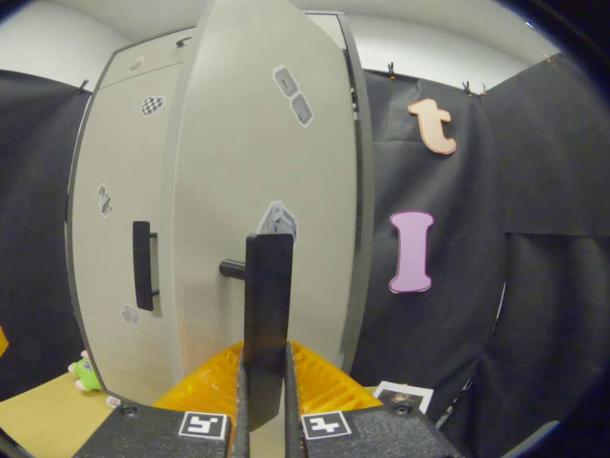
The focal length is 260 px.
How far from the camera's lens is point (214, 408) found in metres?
0.069

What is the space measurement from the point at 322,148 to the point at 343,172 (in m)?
0.047

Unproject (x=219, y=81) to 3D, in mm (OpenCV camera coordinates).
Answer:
(-56, -123, 150)

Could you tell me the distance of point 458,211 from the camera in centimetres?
82.8

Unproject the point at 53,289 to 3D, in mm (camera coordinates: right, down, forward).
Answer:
(-1008, 262, 624)

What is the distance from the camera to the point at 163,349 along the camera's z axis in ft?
1.123

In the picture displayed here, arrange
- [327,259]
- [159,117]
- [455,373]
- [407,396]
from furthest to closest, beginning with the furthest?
[455,373]
[407,396]
[159,117]
[327,259]

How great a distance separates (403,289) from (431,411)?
2.640 feet

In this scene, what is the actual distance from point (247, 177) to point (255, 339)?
0.118 m

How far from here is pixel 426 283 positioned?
82.5 centimetres

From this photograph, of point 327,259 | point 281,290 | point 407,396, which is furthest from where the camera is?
point 407,396

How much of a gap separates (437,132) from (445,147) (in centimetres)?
7.0

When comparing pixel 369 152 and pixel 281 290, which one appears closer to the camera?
pixel 281 290

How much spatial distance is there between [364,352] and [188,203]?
3.025 feet

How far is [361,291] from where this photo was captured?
31.6cm

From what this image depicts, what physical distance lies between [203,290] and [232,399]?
0.085 metres

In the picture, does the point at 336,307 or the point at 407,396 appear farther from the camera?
the point at 407,396

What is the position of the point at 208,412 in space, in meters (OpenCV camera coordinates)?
(-0.032, 0.076, 0.065)

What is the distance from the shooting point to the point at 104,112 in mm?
334

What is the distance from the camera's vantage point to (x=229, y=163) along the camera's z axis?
15.9 cm

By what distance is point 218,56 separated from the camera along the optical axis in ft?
0.478

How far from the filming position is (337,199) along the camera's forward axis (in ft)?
0.908

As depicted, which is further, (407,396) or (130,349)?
(407,396)
